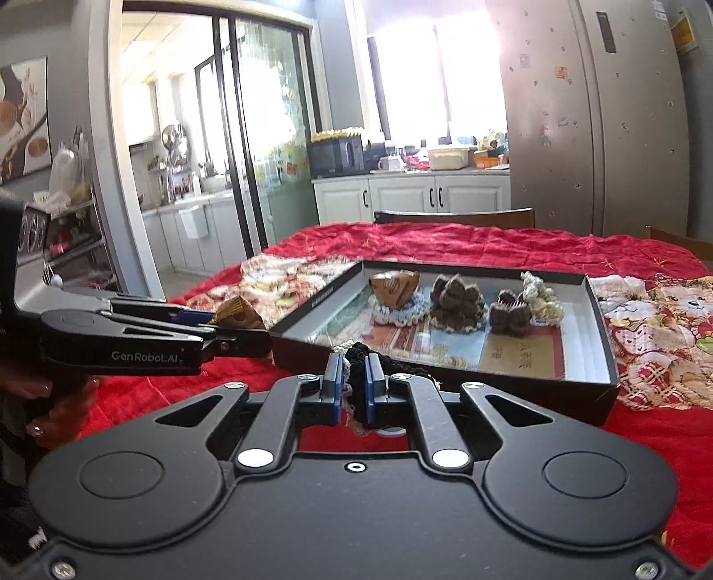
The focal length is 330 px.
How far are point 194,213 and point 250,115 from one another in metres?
1.26

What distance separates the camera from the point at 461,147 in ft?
6.17

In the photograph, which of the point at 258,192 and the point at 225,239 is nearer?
the point at 258,192

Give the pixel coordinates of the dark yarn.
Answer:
[357, 362]

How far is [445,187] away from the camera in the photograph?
6.034 ft

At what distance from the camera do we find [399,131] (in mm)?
2314

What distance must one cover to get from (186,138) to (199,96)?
0.55 meters

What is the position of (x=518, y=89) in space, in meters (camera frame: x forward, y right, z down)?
(1.126, 0.703, -0.819)

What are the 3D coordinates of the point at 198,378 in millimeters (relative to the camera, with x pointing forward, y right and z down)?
(323, -169, 106)

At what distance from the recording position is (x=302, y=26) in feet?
6.74

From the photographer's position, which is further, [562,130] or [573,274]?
[562,130]

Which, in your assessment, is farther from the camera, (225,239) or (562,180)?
(225,239)

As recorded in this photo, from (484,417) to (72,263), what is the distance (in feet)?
6.18

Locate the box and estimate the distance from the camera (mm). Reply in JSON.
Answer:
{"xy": [597, 321], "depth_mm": 265}

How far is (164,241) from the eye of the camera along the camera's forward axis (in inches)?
134.14

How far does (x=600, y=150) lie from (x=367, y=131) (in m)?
1.71

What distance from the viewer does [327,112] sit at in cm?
241.8

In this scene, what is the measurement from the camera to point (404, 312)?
0.37m

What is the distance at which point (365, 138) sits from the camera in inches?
80.34
